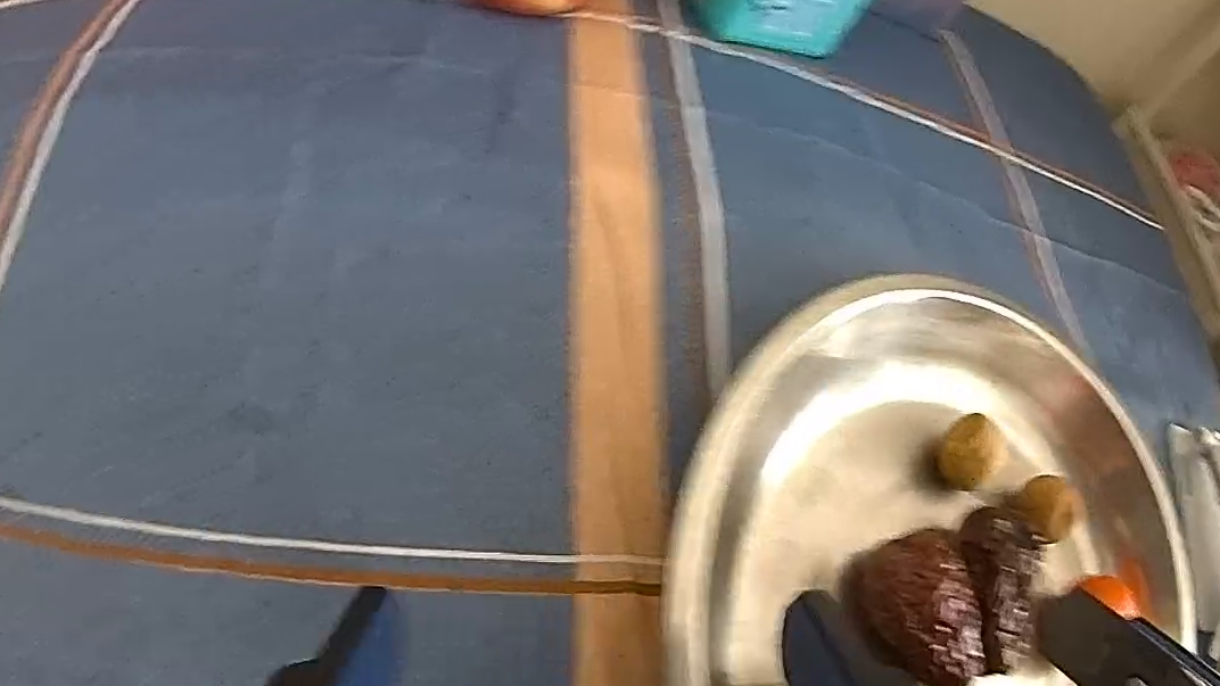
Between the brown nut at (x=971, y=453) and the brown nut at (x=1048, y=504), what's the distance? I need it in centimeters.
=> approx 4.1 centimetres
